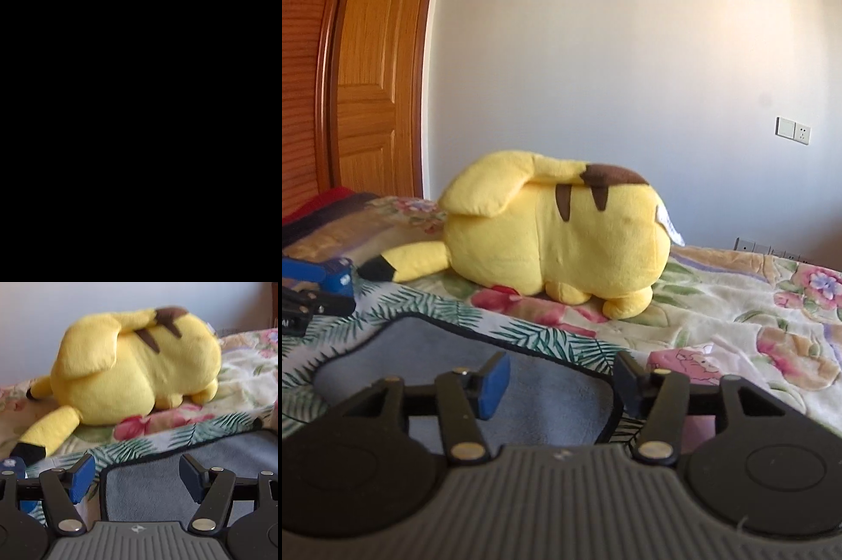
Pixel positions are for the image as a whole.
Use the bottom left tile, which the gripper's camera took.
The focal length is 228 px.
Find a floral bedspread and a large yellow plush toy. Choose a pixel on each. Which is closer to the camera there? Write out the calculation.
Floral bedspread: at (274, 360), depth ≈ 64.1 cm
Large yellow plush toy: at (136, 366), depth ≈ 44.6 cm
Compare the depths: 44.6 < 64.1
Closer to the camera: large yellow plush toy
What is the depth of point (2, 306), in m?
1.150
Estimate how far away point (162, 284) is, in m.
1.294
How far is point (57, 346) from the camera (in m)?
1.379
